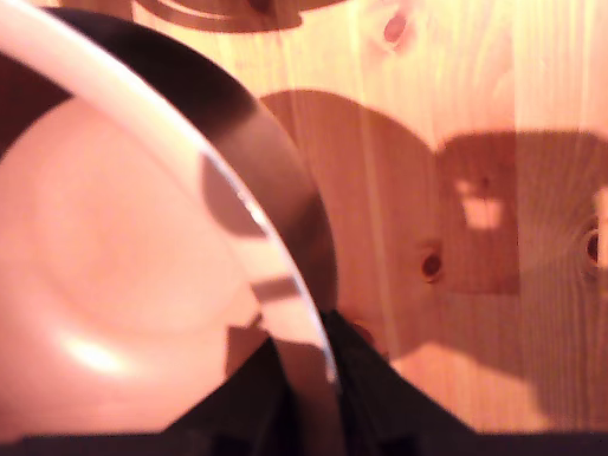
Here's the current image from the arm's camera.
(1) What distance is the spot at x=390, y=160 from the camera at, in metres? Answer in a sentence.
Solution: The spot at x=390, y=160 lies at roughly 0.193m from the camera.
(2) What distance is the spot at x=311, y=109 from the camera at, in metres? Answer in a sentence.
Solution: The spot at x=311, y=109 lies at roughly 0.196m from the camera.
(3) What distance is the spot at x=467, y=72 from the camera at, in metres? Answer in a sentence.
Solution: The spot at x=467, y=72 lies at roughly 0.173m from the camera.
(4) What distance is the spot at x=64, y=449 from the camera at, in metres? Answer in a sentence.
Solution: The spot at x=64, y=449 lies at roughly 0.058m from the camera.
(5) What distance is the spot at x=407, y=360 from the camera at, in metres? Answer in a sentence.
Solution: The spot at x=407, y=360 lies at roughly 0.222m from the camera.
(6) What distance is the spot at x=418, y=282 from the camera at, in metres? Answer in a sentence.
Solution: The spot at x=418, y=282 lies at roughly 0.208m from the camera.
